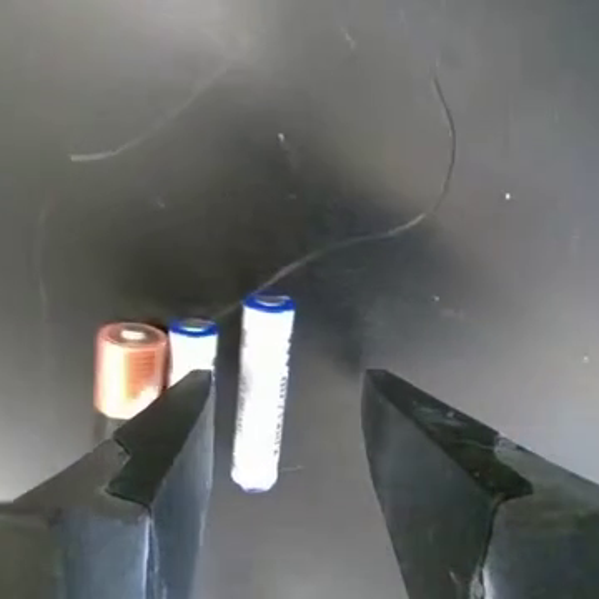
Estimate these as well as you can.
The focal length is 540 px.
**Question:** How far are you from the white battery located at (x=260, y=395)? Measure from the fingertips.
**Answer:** 0.6 cm

